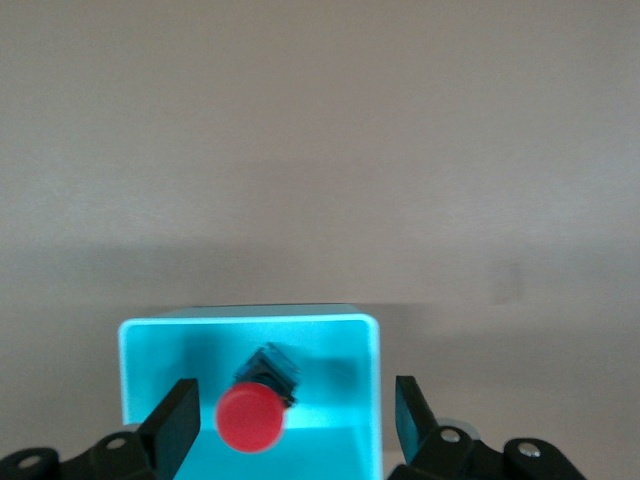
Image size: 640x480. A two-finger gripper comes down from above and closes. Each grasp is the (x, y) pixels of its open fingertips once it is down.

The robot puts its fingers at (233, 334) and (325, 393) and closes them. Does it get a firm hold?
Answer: No

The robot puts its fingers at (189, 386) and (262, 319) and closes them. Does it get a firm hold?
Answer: No

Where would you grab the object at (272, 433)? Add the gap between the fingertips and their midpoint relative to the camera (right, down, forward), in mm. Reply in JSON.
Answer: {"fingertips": [[214, 376], [307, 416]], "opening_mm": 62, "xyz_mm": [-38, 93, 235]}

